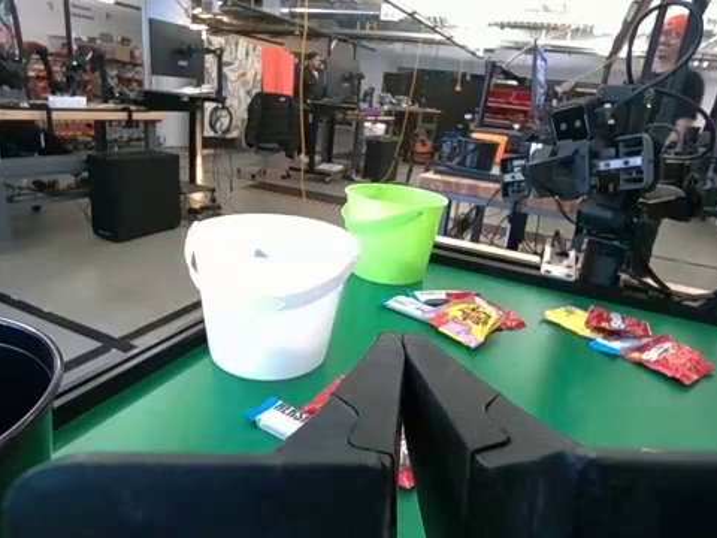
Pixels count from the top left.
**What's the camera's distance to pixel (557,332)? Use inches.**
22.6 inches

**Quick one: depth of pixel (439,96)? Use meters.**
4.853 meters

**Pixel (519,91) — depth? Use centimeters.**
335.7 centimeters

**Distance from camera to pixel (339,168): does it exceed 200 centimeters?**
yes

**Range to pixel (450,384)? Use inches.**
3.1 inches

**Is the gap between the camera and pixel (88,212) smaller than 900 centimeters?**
yes

